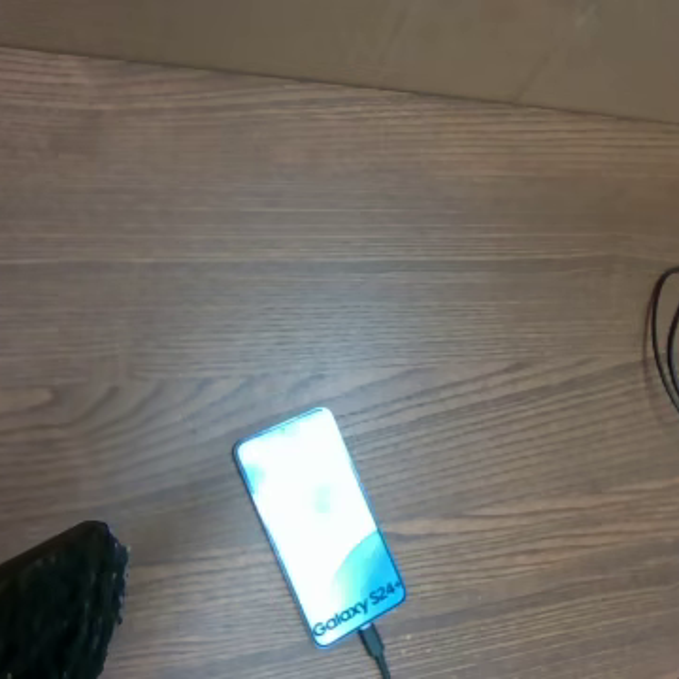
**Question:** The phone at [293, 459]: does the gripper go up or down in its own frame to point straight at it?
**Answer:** down

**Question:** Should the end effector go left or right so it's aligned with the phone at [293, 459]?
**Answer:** left

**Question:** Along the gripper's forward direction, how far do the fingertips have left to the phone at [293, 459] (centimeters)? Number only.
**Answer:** 29.4

